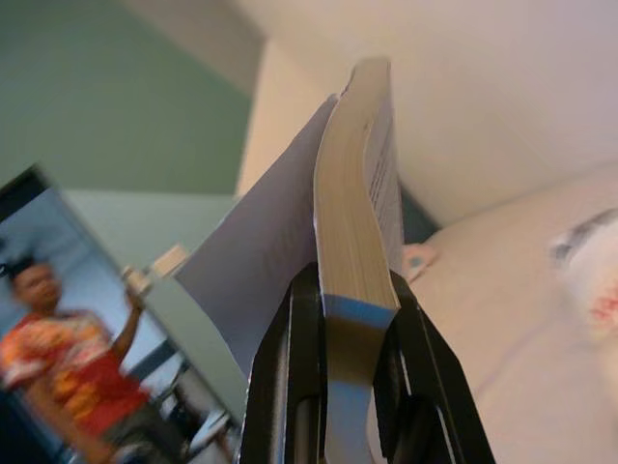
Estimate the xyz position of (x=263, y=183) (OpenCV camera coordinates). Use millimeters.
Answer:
(-13, -12, 109)

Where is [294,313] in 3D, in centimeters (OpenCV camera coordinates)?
(-0.3, 1.6, 7.3)

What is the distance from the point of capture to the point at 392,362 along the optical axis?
72mm

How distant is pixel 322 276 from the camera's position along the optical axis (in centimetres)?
7.9

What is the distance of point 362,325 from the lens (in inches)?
2.99

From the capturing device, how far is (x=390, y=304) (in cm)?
7.5

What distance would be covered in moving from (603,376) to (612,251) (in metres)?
0.13

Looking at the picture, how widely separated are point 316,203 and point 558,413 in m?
0.47

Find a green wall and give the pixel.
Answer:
[116, 96]

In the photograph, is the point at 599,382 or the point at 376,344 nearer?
the point at 376,344

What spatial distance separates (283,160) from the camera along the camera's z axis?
115mm

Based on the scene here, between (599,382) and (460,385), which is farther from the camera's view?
(599,382)

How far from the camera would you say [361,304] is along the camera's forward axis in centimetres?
7.4

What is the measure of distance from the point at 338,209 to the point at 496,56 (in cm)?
99.7

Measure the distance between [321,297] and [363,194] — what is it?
3.4 centimetres

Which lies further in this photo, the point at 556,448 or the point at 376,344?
the point at 556,448

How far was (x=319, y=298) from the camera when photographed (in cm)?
7.6

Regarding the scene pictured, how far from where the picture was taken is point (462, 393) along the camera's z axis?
67 mm
